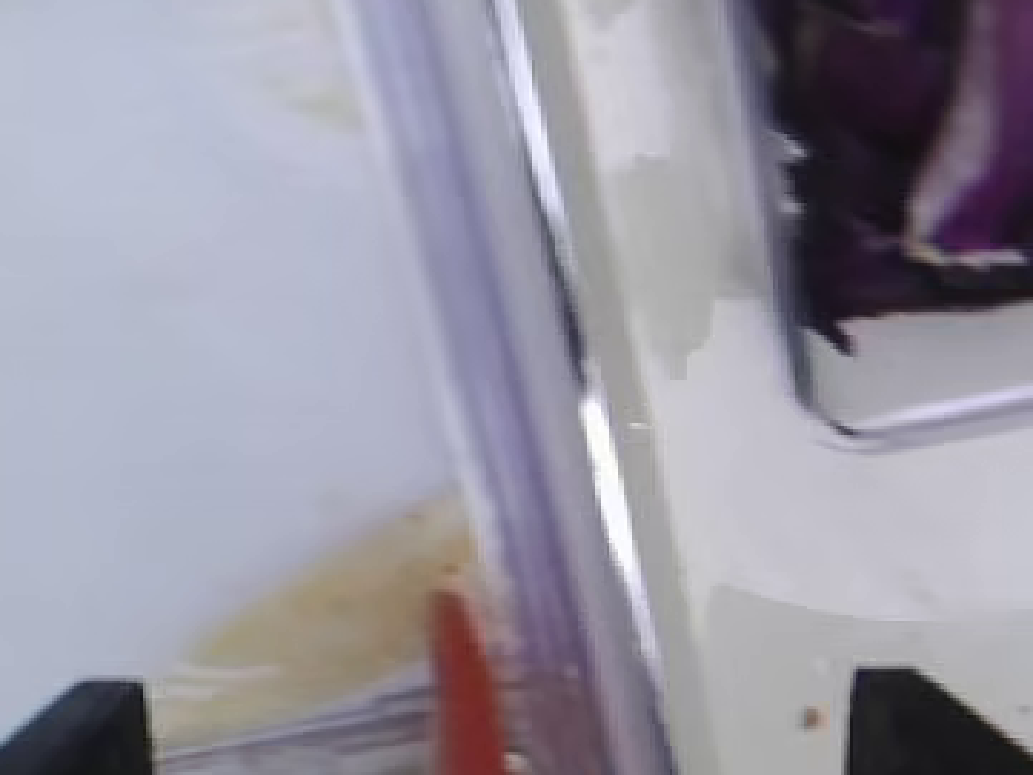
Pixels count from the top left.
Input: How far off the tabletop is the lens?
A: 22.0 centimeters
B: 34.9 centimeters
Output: A: 22.0 centimeters
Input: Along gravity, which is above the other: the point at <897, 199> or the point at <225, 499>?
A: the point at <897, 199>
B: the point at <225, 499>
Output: A: the point at <897, 199>
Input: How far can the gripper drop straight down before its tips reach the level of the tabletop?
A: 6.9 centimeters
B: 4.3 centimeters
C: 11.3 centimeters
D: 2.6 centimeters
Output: C: 11.3 centimeters
